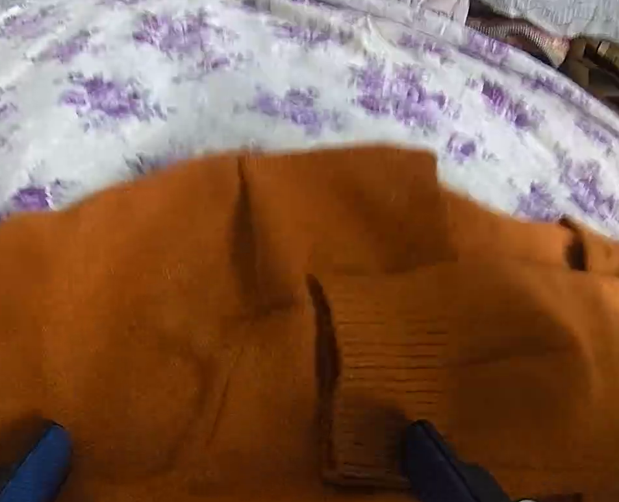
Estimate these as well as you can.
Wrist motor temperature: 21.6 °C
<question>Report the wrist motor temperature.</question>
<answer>The wrist motor temperature is 21.6 °C.</answer>
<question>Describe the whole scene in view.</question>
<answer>A burnt-orange knit garment with a ribbed section lies across a white cloth printed with purple flowers. The dark blue tips of the gripper show at the bottom edge of the view. Some other items, including something pale, are partly visible in the top right corner.</answer>
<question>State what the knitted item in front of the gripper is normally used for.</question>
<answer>Wearing to keep warm</answer>
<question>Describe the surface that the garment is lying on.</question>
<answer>It is lying on a white cloth with a purple floral pattern.</answer>
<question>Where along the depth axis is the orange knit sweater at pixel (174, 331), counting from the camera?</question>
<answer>From the viewpoint of this photo, the orange knit sweater at pixel (174, 331) is 10.6 centimetres away.</answer>
